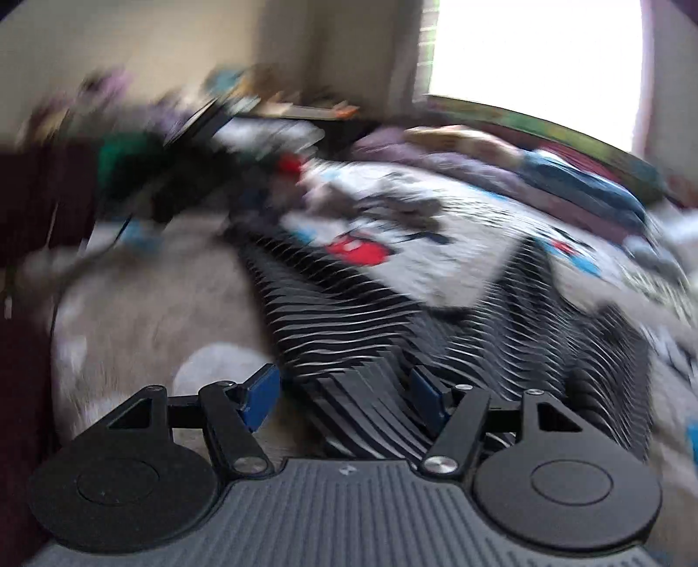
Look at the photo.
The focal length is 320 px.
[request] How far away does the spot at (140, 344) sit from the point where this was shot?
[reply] 9 in
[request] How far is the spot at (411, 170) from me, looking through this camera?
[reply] 46 in
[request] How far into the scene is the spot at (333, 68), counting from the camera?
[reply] 69 in
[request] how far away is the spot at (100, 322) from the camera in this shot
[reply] 9 in
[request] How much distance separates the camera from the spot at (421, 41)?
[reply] 52 in
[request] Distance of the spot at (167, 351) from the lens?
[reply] 9 in
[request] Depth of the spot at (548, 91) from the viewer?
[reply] 47 in
